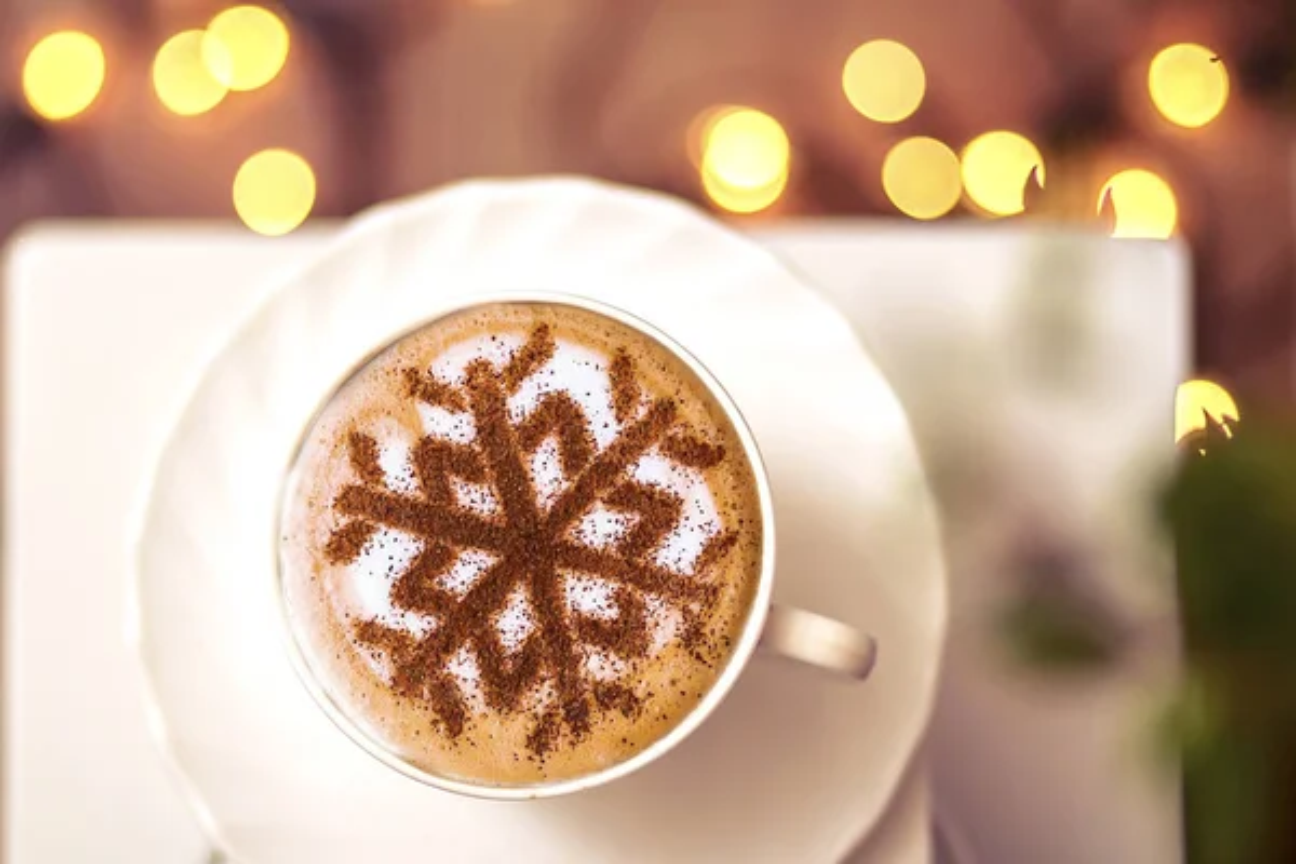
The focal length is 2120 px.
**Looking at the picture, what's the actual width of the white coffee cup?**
Looks like 3.5 inches.

